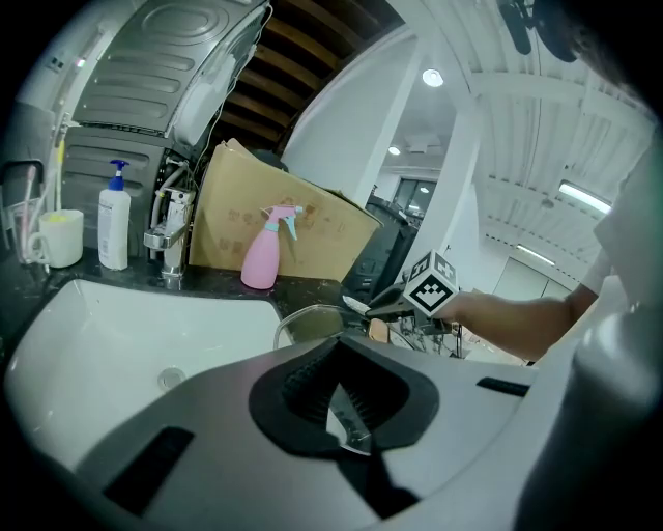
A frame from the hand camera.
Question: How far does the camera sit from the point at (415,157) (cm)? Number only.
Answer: 382.4

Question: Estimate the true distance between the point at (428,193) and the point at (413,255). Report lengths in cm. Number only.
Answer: 420.0

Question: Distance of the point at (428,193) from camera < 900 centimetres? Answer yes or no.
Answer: yes

